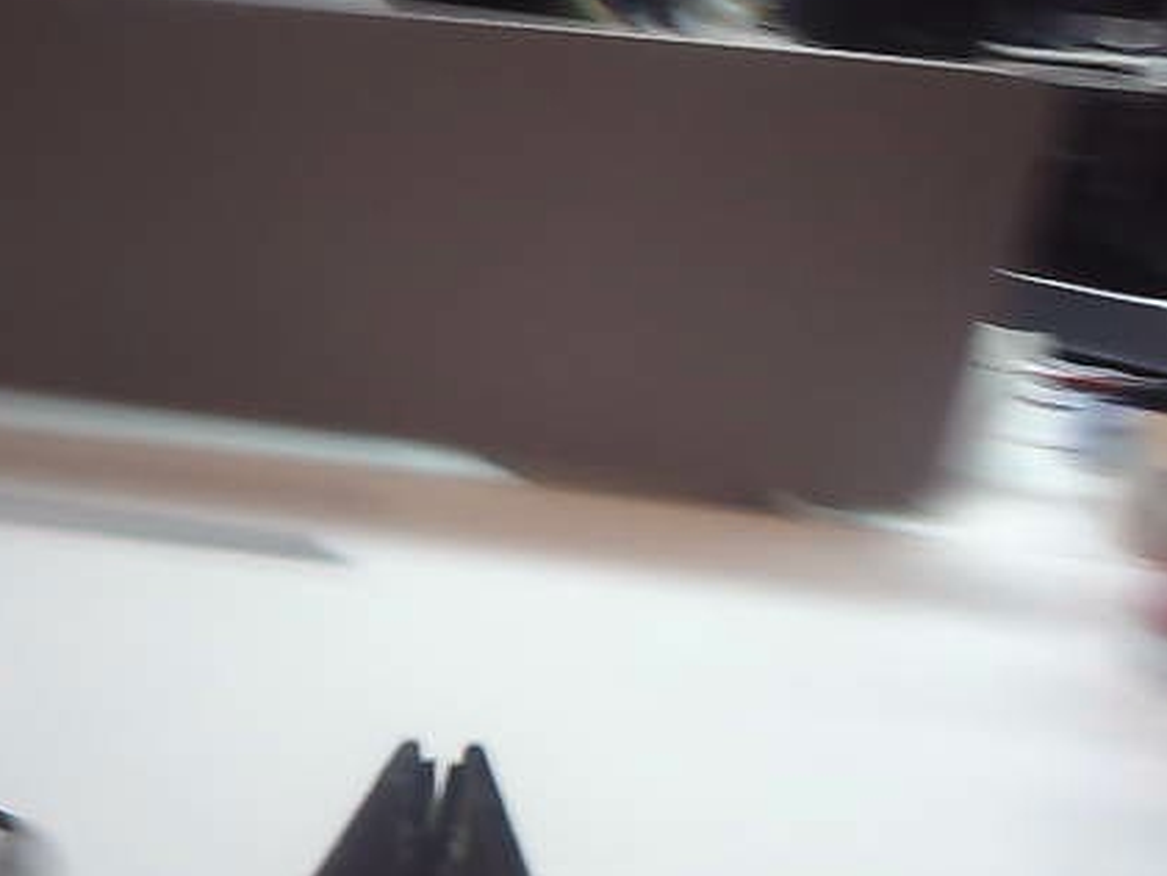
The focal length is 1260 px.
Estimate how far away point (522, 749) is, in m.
0.659
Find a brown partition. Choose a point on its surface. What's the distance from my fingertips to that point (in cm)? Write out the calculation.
Where the fingertips would meet: pixel (444, 797), depth ~ 9.6 cm
Brown partition: pixel (350, 225), depth ~ 87.8 cm
Ahead = object depth - fingertip depth = 87.8 - 9.6 = 78.2 cm
Right of the fingertips ~ -13.9 cm
Down from the fingertips ~ -9.3 cm
Distance = sqrt(ahead**2 + right**2 + down**2) = sqrt(78.2**2 + (-13.9)**2 + (-9.3)**2) = 80.0 cm
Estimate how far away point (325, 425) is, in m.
0.945
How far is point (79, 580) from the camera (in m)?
0.775
